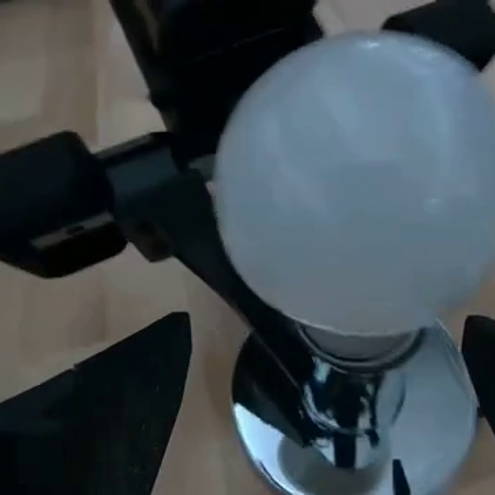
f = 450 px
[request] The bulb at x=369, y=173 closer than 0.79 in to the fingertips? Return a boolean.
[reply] false
